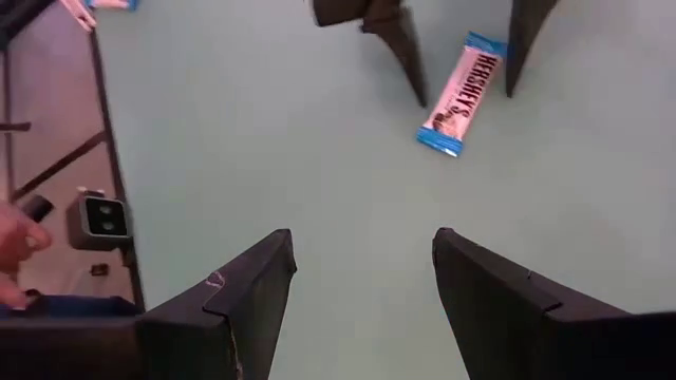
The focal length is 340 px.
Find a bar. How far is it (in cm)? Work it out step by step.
Pixel: (458, 95)
Edges: (436, 148), (486, 38)
Span in the image = √((486 − 436)² + (148 − 38)²) = 121 px
Physical span ≈ 9.7 cm
Depth = focal length × physical span ÷ span in the image = 340 × 9.7 ÷ 121 = 27.3 cm
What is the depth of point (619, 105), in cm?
23.0
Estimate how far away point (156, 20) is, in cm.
42.4
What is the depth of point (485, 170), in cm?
25.1
